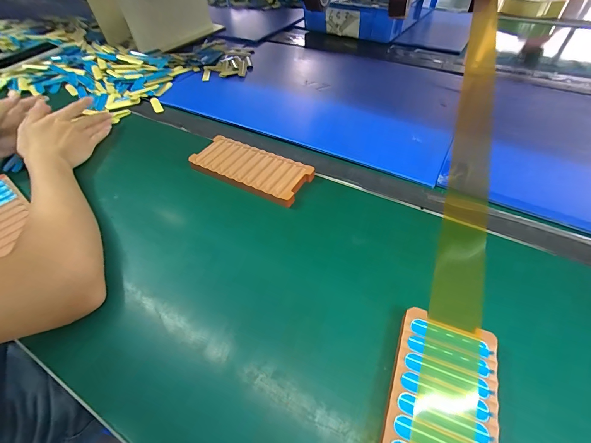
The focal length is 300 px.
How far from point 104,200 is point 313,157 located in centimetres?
30.2

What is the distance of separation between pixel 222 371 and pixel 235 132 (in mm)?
378

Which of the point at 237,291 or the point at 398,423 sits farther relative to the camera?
the point at 237,291

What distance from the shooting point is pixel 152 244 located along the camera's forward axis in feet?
1.139

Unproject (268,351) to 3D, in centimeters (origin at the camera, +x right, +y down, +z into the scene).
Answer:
(-2.5, 11.8, 26.8)

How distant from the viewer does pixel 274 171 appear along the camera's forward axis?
1.349 ft

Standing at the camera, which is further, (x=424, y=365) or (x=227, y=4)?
(x=227, y=4)

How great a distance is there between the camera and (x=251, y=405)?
0.238 meters

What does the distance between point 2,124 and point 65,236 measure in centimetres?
33.7

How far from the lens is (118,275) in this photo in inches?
12.95

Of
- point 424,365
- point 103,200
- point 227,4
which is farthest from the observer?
point 227,4

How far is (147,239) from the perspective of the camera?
0.352 m

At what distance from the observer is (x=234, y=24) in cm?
106.8

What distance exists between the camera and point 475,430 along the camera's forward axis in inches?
8.39

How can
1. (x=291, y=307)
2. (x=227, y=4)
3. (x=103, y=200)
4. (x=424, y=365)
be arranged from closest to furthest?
(x=424, y=365) < (x=291, y=307) < (x=103, y=200) < (x=227, y=4)

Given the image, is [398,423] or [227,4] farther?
[227,4]

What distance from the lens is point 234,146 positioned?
1.480 feet

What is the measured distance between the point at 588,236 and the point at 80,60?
1.090 metres

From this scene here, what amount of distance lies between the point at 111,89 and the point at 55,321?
559mm

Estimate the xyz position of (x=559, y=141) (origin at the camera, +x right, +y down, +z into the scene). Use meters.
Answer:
(0.527, -0.160, 0.592)

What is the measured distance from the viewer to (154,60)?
0.716m

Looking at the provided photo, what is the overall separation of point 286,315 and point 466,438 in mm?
167

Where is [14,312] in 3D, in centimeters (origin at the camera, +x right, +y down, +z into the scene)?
(-23.0, 7.5, 24.2)
